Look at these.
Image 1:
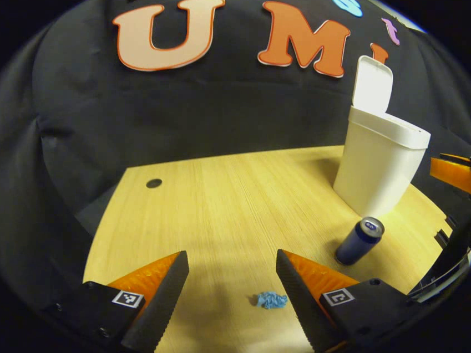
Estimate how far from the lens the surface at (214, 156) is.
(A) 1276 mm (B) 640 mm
(B) 640 mm
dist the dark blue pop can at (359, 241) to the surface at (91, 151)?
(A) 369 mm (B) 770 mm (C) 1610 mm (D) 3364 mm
(B) 770 mm
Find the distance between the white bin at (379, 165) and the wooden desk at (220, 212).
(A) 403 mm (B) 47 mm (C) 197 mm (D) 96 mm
(A) 403 mm
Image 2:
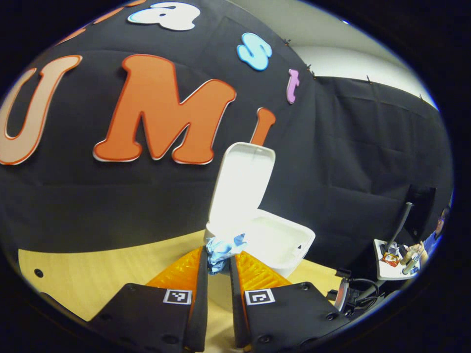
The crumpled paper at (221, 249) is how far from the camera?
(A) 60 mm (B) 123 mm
(B) 123 mm
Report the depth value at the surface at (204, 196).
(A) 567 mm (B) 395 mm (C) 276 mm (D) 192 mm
(A) 567 mm
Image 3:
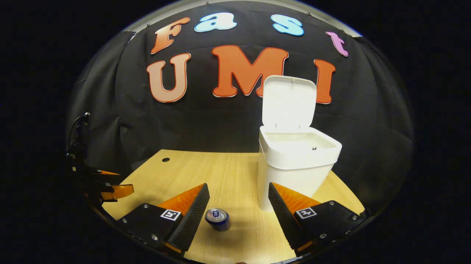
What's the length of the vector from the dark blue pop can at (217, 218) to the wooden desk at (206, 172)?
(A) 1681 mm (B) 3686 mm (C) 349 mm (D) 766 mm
(C) 349 mm
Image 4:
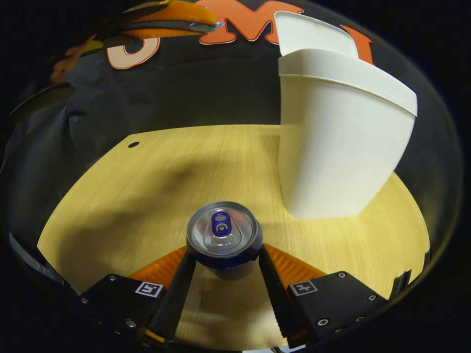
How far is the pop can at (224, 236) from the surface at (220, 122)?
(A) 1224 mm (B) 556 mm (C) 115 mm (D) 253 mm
(B) 556 mm
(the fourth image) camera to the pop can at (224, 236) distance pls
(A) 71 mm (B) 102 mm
(B) 102 mm
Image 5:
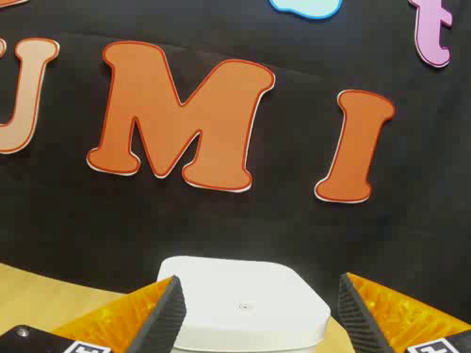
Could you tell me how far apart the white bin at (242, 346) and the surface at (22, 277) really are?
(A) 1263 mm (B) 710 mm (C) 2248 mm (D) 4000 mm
(B) 710 mm
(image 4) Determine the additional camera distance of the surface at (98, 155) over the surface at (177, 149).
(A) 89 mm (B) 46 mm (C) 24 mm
(A) 89 mm
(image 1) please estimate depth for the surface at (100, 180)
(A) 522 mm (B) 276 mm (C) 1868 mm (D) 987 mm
(A) 522 mm
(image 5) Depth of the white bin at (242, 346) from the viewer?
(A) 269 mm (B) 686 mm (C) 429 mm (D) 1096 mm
(A) 269 mm
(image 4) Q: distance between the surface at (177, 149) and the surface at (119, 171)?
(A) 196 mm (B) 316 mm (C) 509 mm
(A) 196 mm
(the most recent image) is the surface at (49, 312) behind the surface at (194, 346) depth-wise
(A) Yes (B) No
(A) Yes
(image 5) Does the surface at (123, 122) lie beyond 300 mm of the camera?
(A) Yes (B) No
(A) Yes
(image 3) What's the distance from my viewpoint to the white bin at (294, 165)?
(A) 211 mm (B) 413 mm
(A) 211 mm
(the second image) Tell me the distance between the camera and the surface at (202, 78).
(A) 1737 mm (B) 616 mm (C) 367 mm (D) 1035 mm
(C) 367 mm
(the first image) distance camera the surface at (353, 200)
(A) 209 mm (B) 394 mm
(B) 394 mm
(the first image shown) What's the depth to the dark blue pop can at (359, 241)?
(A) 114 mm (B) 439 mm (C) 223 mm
(C) 223 mm
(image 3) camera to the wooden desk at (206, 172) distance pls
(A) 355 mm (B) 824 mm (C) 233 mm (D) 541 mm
(D) 541 mm
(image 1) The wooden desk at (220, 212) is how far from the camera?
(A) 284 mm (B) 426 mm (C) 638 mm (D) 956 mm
(B) 426 mm
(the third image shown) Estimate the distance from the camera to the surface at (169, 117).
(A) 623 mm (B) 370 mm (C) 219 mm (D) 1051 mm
(A) 623 mm
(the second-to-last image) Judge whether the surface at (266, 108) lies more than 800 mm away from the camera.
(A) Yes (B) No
(B) No
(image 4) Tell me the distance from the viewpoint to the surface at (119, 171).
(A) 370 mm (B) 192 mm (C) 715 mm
(A) 370 mm
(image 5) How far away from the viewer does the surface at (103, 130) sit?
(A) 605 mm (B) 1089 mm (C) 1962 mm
(A) 605 mm
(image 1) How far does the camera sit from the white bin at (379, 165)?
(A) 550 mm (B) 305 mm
(B) 305 mm
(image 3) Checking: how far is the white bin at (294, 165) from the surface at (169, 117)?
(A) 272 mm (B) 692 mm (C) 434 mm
(B) 692 mm
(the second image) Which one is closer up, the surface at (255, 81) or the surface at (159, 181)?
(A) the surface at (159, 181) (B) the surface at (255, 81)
(A) the surface at (159, 181)
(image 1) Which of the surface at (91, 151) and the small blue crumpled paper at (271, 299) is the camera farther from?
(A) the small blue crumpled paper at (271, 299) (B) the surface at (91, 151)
(B) the surface at (91, 151)
